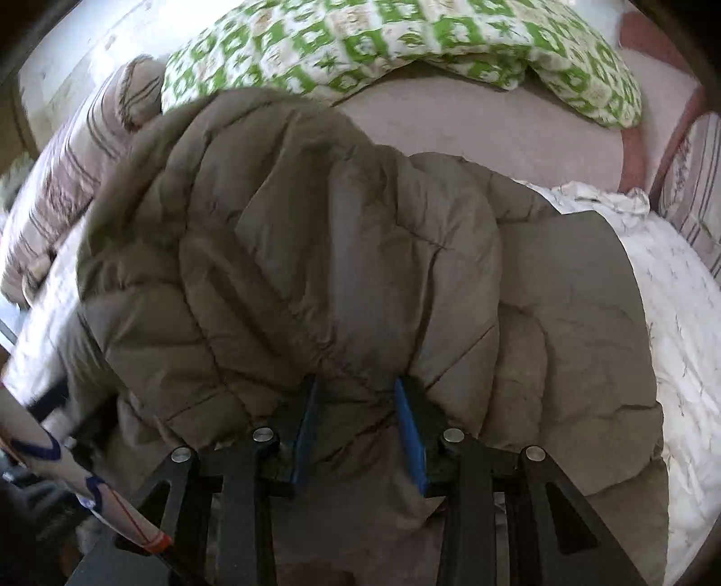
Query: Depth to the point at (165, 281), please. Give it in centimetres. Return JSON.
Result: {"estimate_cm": 9.3}
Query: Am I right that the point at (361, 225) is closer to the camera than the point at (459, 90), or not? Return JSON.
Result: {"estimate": true}
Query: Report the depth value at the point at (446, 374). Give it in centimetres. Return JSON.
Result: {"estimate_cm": 9.8}
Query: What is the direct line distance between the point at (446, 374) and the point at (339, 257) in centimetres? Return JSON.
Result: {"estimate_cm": 6.1}
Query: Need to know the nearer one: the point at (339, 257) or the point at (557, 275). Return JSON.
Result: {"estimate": "point at (339, 257)"}
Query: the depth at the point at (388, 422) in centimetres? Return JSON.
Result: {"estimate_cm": 10.8}
